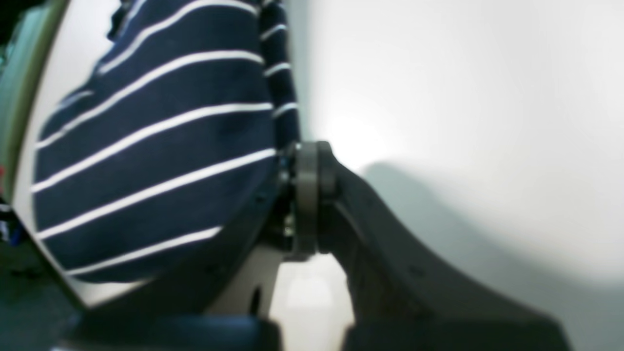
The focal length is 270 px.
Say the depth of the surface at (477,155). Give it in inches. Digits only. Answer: 5
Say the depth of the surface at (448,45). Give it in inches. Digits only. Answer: 5
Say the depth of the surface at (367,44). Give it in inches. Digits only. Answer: 6
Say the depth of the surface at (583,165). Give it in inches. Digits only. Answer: 4
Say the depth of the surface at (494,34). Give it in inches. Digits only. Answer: 5
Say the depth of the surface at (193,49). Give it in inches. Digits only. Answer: 7
